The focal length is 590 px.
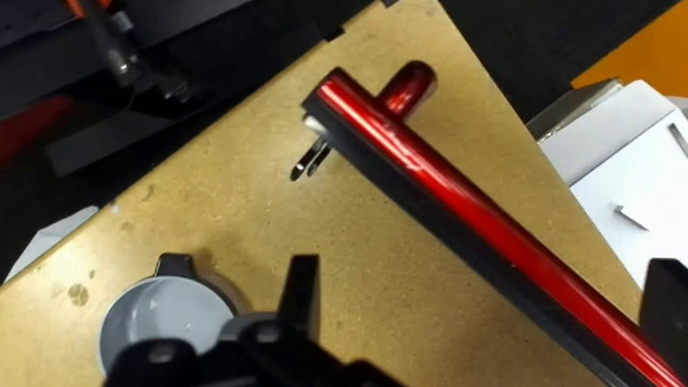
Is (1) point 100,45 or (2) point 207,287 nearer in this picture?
(1) point 100,45

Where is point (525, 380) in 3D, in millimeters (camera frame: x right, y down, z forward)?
(180, 185, 577)

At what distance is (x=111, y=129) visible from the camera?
1239mm

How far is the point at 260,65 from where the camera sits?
4.173ft

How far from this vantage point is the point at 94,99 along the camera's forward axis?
86.5cm

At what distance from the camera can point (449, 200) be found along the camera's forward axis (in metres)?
0.270

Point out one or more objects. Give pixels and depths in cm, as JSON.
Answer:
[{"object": "open microwave door", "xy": [475, 211], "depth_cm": 27.1}]

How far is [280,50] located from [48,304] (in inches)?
31.19

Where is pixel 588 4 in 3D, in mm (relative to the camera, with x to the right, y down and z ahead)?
(524, -406, 1256)

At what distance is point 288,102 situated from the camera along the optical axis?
1.827ft

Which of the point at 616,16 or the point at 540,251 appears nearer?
the point at 540,251

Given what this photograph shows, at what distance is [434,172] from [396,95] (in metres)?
0.042

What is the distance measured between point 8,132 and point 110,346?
3.124ft

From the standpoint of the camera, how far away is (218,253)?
571 millimetres

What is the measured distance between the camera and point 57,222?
1311 millimetres

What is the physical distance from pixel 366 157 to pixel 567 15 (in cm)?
115.3

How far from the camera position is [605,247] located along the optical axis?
0.558m

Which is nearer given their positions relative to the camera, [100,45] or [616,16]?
[100,45]
